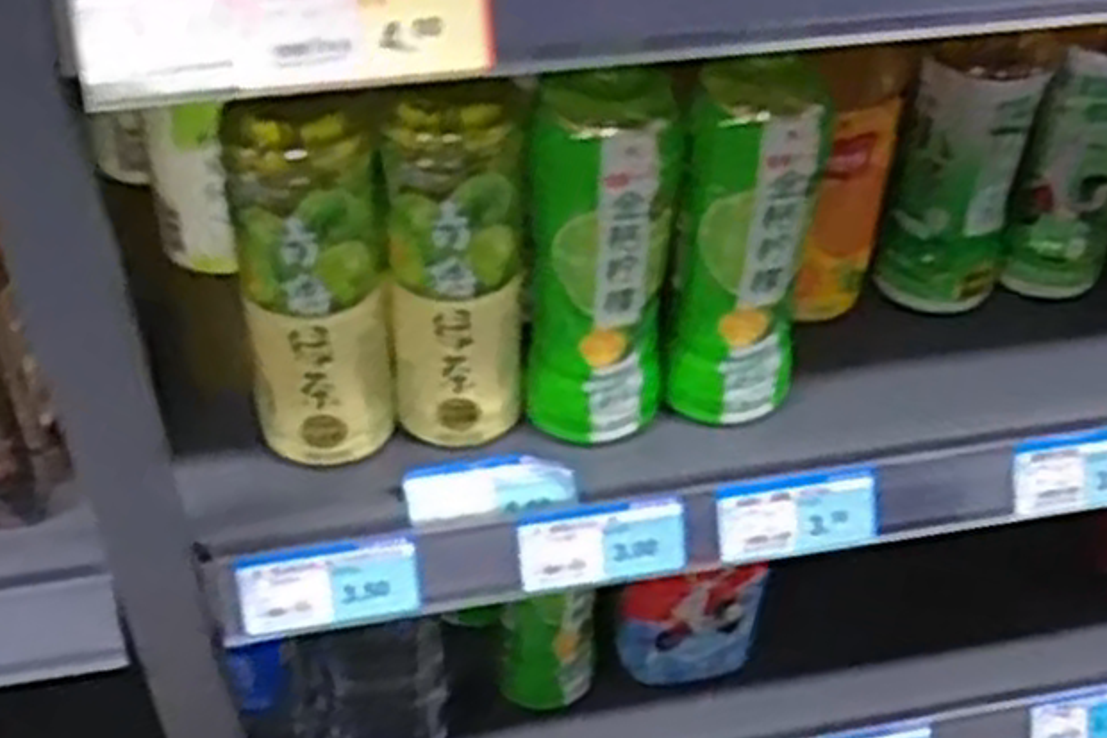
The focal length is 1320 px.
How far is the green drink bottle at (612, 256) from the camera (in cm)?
59.9
